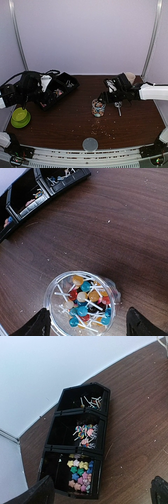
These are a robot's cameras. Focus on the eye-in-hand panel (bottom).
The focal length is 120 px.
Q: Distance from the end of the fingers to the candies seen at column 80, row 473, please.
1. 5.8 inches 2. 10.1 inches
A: 2. 10.1 inches
